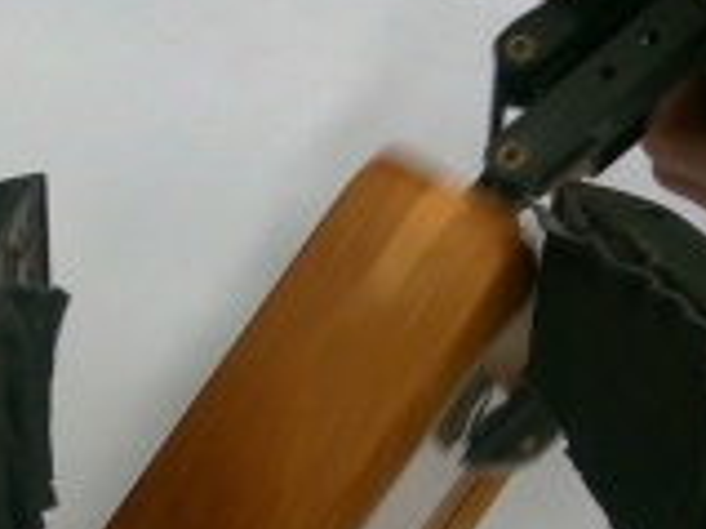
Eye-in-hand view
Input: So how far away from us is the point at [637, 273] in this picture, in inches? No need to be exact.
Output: 4 inches.
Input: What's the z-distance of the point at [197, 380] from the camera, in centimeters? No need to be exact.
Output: 32 centimeters.
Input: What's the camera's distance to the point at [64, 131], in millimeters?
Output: 386 millimeters.
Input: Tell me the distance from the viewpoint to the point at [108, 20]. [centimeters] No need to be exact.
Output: 43 centimeters.
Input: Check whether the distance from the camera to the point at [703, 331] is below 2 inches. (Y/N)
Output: N.
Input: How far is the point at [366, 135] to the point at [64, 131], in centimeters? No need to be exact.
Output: 13 centimeters.
